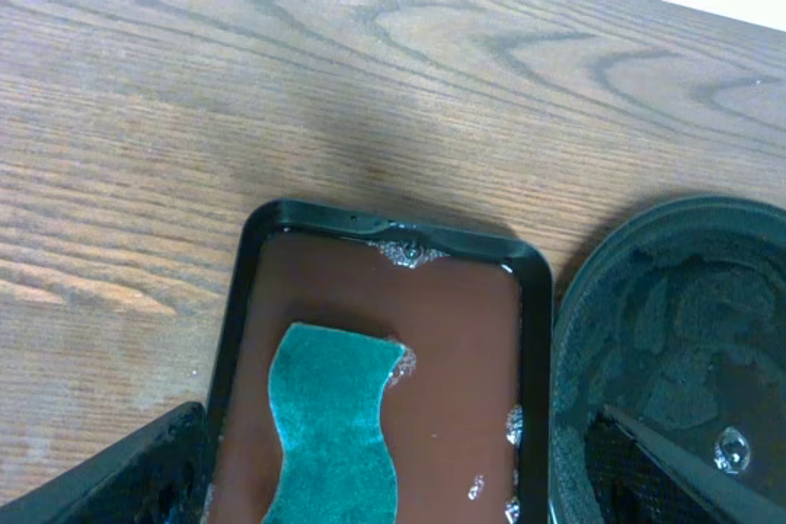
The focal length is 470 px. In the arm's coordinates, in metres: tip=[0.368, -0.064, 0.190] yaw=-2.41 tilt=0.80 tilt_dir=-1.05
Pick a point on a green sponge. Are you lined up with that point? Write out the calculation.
Green sponge: at (332, 364)
Going straight down, the gripper lands at: (326, 423)
Gap right in the image ≈ 0.001 m
Gap up in the image ≈ 0.031 m
Image right, in the arm's axes = (cos(yaw), sin(yaw)) = (cos(-2.41), sin(-2.41)) = (-0.744, -0.668)
Image up, in the arm's axes = (-sin(yaw), cos(yaw)) = (0.668, -0.744)
Move = gap right × image right + gap up × image up = 0.001 × (-0.744, -0.668) + 0.031 × (0.668, -0.744) = (0.020, -0.024) m
Target = tip + move = (0.368, -0.064) + (0.020, -0.024) = (0.388, -0.088) m
Distance to move = √(0.020² + (-0.024)²) = 0.031 m
Lined up (within 0.02 m)? 0.031 ≥ 0.02, so no
